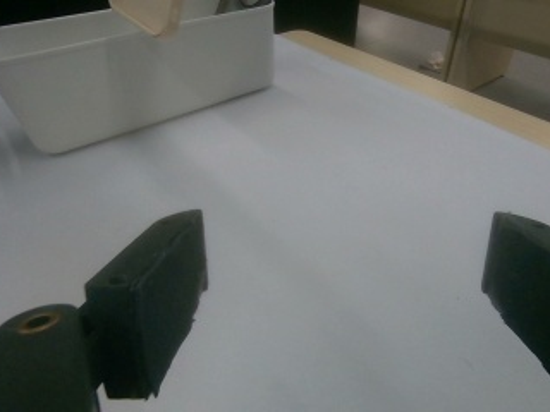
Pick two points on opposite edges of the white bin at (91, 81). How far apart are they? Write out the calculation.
Actual size ≈ 25.6 cm
Edges: (2, 94), (271, 50)
Size in the image = sqrt((271 - 2)^2 + (94 - 50)^2) = 273 px
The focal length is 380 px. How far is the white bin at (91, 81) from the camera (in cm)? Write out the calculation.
Distance from the camera = focal length * actual size / size in the image = 380 * 25.6 / 273 = 35.6 cm
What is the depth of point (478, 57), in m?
1.885
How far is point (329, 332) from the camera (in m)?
0.218
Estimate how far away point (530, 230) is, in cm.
8.2
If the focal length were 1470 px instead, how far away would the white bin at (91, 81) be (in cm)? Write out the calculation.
Distance from the camera = focal length * actual size / size in the image = 1470 * 25.6 / 273 = 137.8 cm
